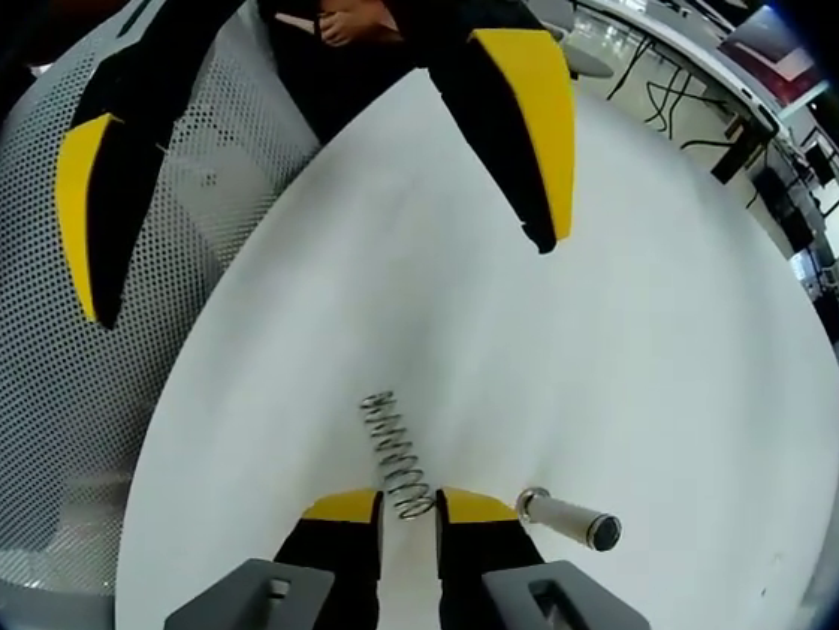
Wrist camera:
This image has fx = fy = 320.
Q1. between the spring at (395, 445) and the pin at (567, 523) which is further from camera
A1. spring

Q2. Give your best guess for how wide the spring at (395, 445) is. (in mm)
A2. 16

